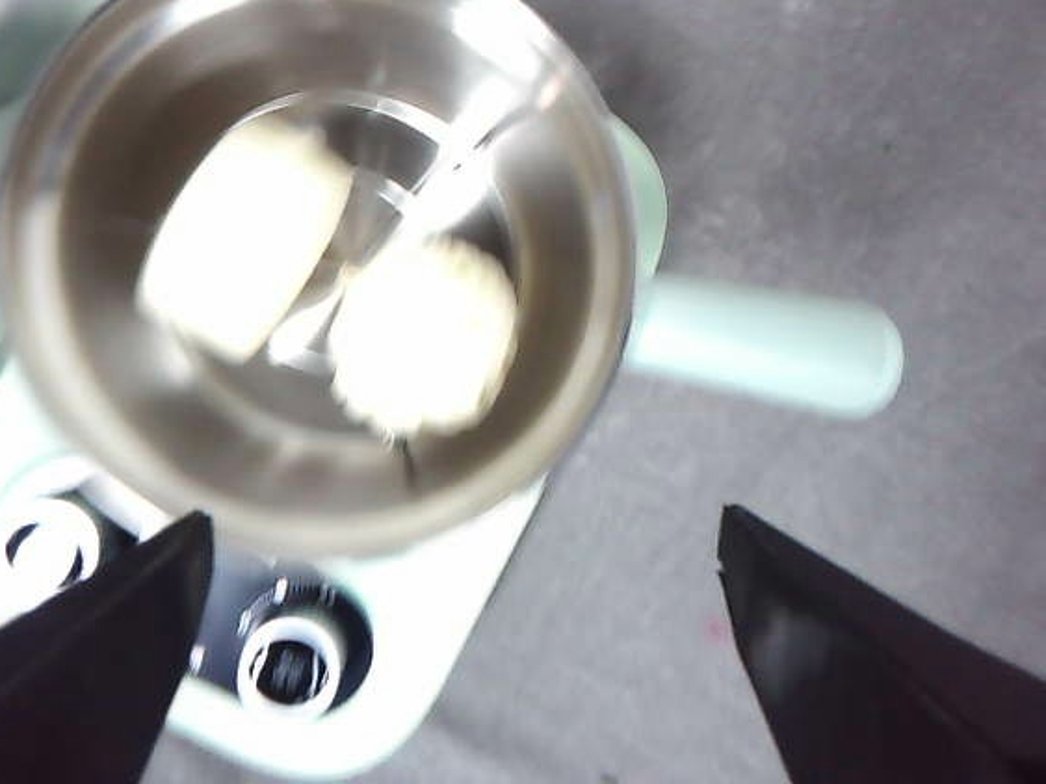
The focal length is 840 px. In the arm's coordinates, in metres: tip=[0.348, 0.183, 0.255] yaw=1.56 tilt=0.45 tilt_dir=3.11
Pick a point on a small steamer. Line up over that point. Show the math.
Small steamer: at (324, 227)
Spot straight below the gripper: (464, 482)
Gap right in the image ≈ -0.038 m
Gap up in the image ≈ 0.066 m
Image right, in the arm's axes = (cos(yaw), sin(yaw)) = (cos(1.56), sin(1.56)) = (0.011, 1.000)
Image up, in the arm's axes = (-sin(yaw), cos(yaw)) = (-1.000, 0.011)
Move = gap right × image right + gap up × image up = -0.038 × (0.011, 1.000) + 0.066 × (-1.000, 0.011) = (-0.066, -0.037) m
Goal = tip + move = (0.348, 0.183) + (-0.066, -0.037) = (0.282, 0.146) m
Distance to move = √((-0.066)² + (-0.037)²) = 0.076 m
Lined up already (within 0.02 m)? 0.076 ≥ 0.02, so no
